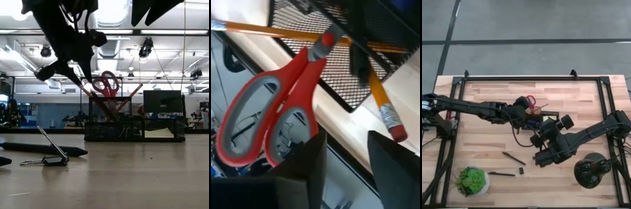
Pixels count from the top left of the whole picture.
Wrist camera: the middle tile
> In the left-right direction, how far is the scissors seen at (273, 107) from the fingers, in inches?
2.0 inches to the left, approximately.
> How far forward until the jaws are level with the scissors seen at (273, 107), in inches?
1.1 inches more.
